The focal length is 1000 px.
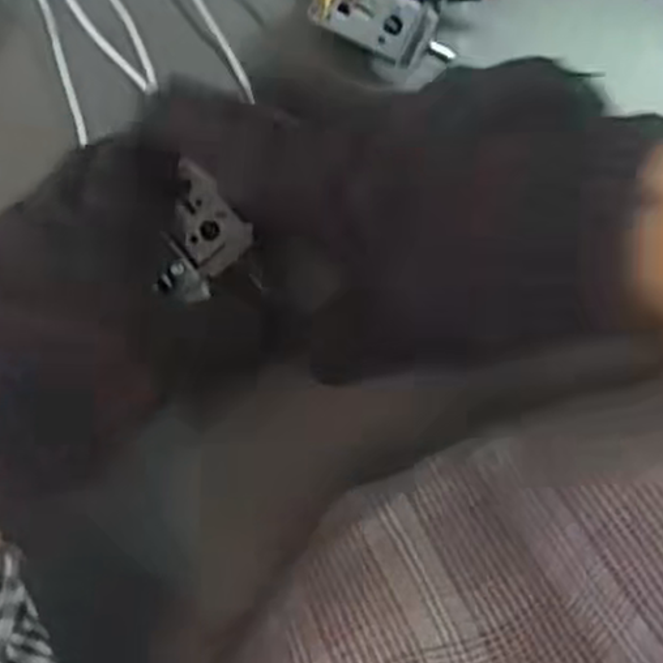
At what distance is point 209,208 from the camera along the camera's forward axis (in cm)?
34.6

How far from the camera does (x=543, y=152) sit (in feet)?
0.838

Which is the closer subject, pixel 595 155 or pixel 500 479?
pixel 595 155

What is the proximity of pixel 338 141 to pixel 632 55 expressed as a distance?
17.7 centimetres

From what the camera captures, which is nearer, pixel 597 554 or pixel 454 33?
pixel 597 554

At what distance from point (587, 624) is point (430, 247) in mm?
103

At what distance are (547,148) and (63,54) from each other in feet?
0.729

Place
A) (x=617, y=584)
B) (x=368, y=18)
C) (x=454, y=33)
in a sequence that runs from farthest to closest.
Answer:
(x=454, y=33), (x=368, y=18), (x=617, y=584)

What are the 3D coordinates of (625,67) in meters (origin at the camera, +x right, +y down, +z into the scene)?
(0.119, -0.107, 0.394)

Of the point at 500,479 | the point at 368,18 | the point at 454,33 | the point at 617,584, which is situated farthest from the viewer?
the point at 454,33

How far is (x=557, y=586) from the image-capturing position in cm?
26.0

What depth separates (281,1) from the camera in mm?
403

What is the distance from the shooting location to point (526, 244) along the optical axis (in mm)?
257

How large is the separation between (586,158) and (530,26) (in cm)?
16.7

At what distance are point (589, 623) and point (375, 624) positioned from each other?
0.055 meters

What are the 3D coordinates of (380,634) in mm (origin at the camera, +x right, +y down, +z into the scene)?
(13, 78, 262)

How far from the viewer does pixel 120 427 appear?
1.056ft

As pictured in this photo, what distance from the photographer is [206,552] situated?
422mm

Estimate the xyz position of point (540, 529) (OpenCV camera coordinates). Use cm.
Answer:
(5.7, 5.3, 27.2)

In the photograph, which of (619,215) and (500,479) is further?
(500,479)

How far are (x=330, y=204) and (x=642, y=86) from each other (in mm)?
180

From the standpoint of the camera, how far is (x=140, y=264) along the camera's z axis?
33.1cm

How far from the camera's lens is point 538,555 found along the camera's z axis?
0.883 feet
